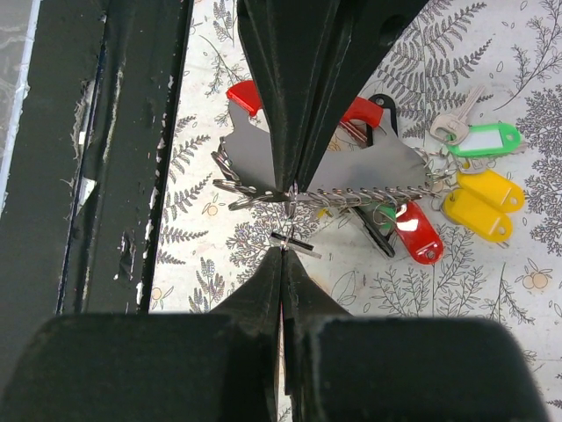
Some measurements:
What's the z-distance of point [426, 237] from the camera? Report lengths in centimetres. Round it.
23 centimetres.

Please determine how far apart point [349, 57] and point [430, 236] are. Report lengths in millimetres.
161 millimetres.

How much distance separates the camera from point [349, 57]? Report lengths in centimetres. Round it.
11 centimetres.

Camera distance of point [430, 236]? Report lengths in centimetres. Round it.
23 centimetres.

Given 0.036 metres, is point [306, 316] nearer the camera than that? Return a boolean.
False

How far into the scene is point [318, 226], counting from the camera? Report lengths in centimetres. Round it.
24 centimetres.

